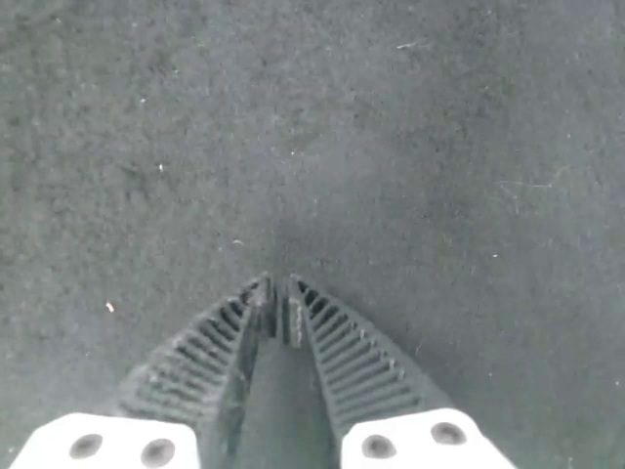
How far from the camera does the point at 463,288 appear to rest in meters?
0.14

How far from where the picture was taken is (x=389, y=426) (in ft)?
0.27

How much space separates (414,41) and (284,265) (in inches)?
3.15

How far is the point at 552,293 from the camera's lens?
5.66 inches

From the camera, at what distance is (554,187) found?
144mm

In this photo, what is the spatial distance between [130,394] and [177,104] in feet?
0.27

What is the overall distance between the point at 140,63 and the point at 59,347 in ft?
0.28

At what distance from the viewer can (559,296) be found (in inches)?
5.66

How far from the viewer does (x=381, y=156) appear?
138 millimetres

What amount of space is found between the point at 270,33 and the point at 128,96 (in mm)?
46

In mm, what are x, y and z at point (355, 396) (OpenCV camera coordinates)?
(10, 34, 92)

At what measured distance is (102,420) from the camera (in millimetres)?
80

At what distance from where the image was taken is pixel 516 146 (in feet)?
0.47

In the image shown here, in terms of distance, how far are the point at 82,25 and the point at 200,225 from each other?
0.07 metres

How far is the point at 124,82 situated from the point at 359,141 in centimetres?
7.2

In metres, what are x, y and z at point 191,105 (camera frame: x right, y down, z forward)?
(-0.034, -0.037, 0.131)

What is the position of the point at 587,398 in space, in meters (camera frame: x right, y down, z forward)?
(0.091, 0.055, 0.144)

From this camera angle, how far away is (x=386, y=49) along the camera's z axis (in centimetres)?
13.7
